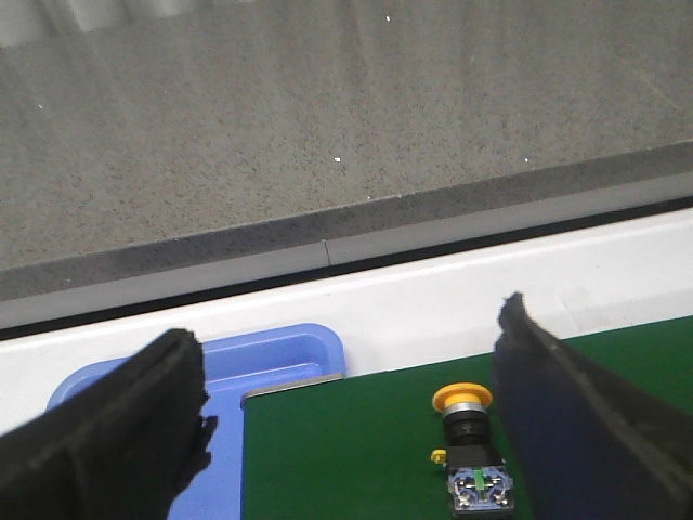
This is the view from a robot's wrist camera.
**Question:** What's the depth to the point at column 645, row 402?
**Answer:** 7.5 centimeters

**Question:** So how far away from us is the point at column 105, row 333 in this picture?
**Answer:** 56.0 centimeters

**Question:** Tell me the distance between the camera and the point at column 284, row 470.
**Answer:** 35.2 centimeters

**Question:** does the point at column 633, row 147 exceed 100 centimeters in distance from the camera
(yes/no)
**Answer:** No

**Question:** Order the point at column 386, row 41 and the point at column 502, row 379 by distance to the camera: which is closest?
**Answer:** The point at column 502, row 379

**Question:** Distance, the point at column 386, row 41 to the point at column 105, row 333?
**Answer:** 54.5 centimeters

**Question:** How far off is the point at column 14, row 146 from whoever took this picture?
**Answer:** 69.8 centimeters

